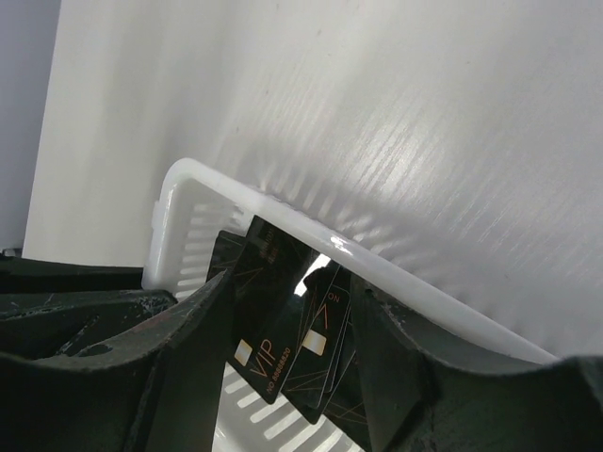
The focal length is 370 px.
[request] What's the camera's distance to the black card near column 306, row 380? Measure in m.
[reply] ~0.162 m
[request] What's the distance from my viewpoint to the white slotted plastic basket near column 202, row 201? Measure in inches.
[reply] ~7.3 in
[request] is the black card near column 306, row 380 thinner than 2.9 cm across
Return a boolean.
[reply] true
